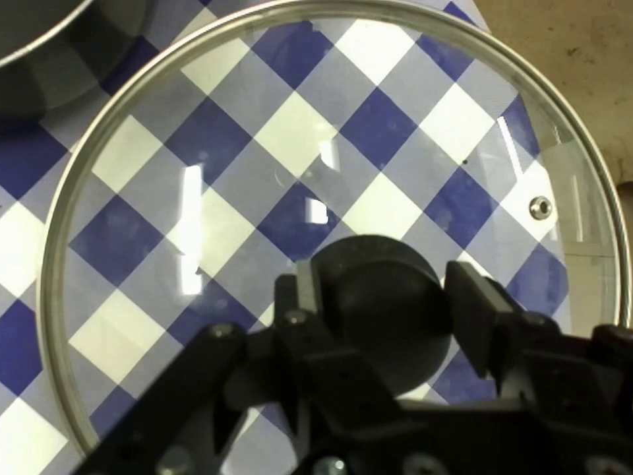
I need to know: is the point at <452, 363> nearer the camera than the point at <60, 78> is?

no

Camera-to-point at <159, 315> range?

approximately 11.8 inches

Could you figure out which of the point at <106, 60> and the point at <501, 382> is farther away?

the point at <106, 60>

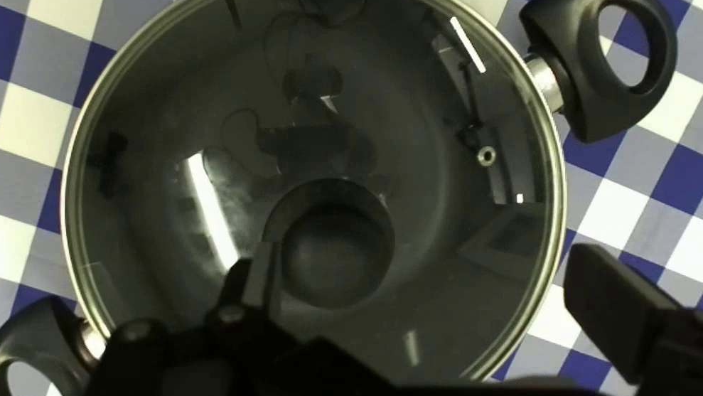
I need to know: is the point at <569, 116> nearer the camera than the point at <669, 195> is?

yes

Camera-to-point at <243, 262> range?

approximately 5.6 inches

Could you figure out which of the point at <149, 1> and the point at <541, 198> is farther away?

the point at <149, 1>

